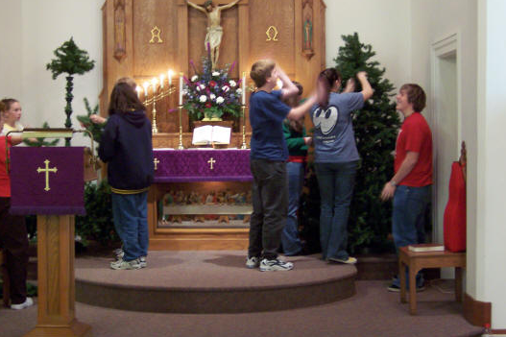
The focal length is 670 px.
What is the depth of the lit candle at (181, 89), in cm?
730.5
